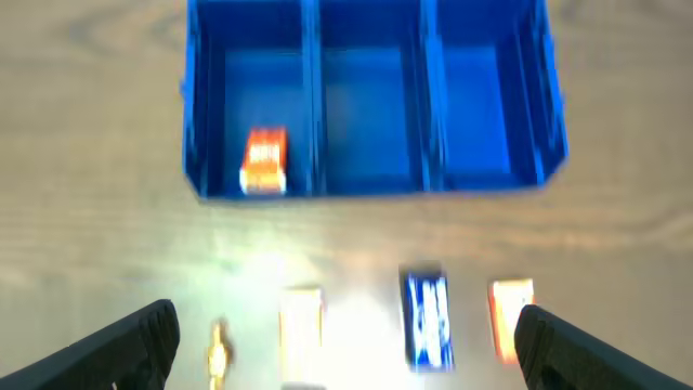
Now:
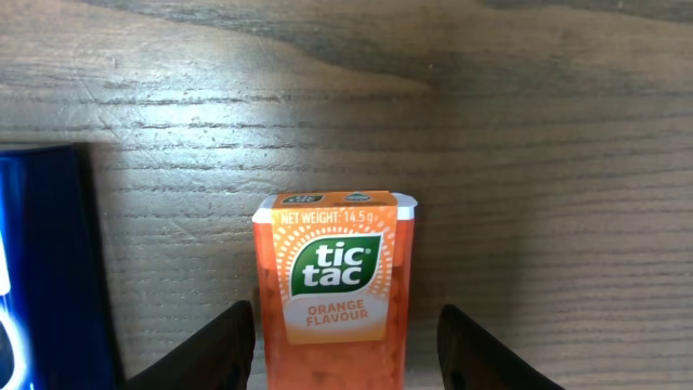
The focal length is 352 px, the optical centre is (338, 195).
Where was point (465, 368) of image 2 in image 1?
on the gripper
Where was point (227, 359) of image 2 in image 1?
on the gripper
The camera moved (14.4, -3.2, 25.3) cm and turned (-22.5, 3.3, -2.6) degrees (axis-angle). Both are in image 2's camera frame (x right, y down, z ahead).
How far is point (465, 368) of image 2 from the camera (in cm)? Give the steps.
In image 1: it moves with the camera, so can't triangulate
Estimated depth ≈ 6.5 cm
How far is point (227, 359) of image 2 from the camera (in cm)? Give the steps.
In image 1: it moves with the camera, so can't triangulate
Estimated depth ≈ 8.2 cm
